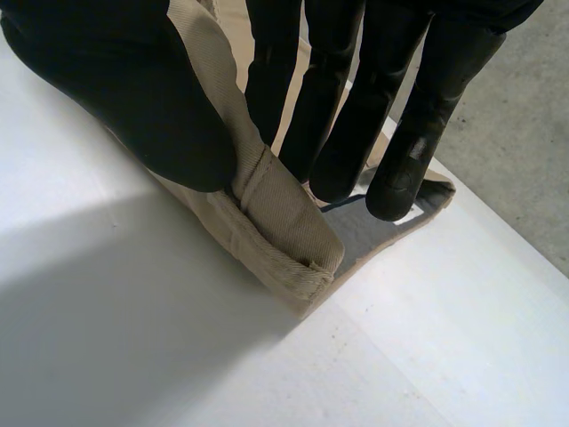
* **closer one (the spot at (45, 342), the spot at (391, 296)):** The spot at (45, 342)
* **the spot at (215, 293) or the spot at (96, 79) in front:** The spot at (96, 79)
* **the spot at (25, 111) depth value:** 171 millimeters
* **straight-line distance the spot at (215, 293) to the spot at (408, 270):** 167 millimeters
* **closer: the spot at (408, 270) or the spot at (391, 85):** The spot at (391, 85)
* **line length the spot at (96, 79) to the spot at (391, 85):** 100 millimeters
